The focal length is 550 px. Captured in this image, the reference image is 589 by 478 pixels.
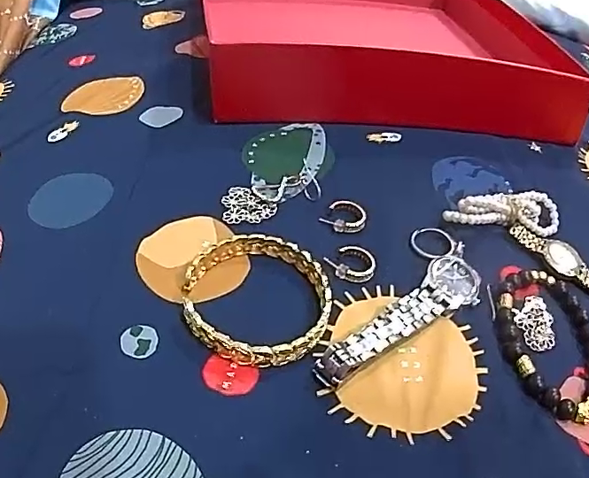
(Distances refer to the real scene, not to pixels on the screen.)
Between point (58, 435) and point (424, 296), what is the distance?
5.73 inches

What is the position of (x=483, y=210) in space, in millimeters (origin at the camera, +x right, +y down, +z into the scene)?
(92, -17, 253)

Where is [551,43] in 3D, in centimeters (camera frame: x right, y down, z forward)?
(18.8, -14.3, 34.0)

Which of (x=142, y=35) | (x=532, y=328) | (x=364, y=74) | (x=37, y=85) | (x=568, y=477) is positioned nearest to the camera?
(x=568, y=477)

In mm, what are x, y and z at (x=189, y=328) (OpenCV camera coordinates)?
(-37, 32, 191)

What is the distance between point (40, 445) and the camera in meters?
0.149

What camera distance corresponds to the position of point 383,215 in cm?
25.1

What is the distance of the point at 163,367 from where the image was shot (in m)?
0.178

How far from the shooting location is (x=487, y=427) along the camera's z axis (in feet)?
0.576

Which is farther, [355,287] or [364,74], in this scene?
[364,74]

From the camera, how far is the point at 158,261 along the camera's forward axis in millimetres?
214

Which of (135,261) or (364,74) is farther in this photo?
(364,74)

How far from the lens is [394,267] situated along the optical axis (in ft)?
0.745

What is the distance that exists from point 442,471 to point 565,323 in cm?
9.8

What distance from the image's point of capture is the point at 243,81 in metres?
0.277

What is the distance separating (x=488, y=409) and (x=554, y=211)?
0.129 metres

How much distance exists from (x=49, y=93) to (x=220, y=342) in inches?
9.20

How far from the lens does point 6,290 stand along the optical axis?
19.6cm

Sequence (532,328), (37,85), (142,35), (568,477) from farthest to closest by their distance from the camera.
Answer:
1. (142,35)
2. (37,85)
3. (532,328)
4. (568,477)

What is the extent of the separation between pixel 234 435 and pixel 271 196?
120 millimetres

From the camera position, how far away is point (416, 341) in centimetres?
20.0

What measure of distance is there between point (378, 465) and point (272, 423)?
0.037m
